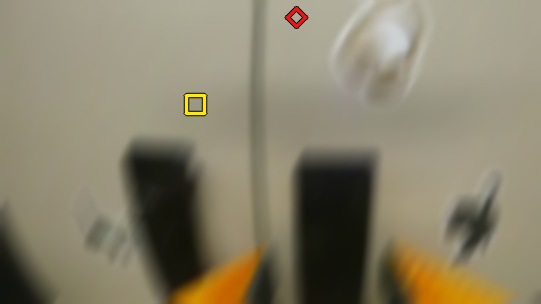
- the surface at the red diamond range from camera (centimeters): 14.3
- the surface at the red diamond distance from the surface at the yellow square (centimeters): 7.4
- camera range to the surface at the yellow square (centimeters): 16.2
